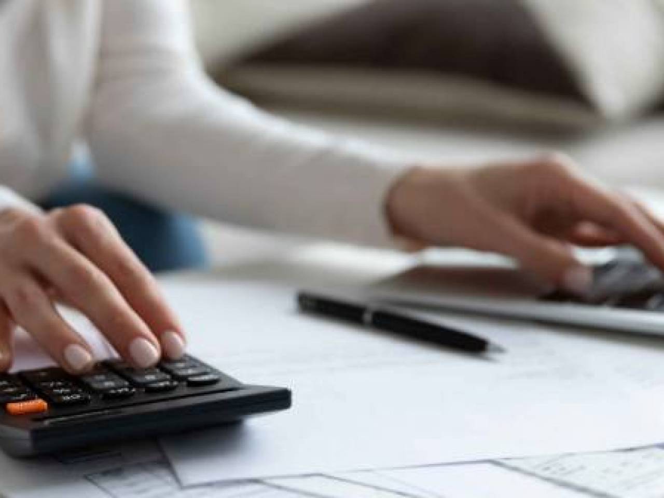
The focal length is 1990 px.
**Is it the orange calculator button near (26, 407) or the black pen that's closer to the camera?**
The orange calculator button

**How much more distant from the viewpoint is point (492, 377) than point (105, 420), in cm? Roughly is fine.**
13 centimetres

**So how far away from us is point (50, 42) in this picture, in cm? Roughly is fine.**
135 centimetres

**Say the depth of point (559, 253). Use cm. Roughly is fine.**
117 centimetres

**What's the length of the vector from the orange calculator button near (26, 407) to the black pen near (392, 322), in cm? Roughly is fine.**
27 centimetres

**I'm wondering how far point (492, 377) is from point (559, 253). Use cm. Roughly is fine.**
18 centimetres

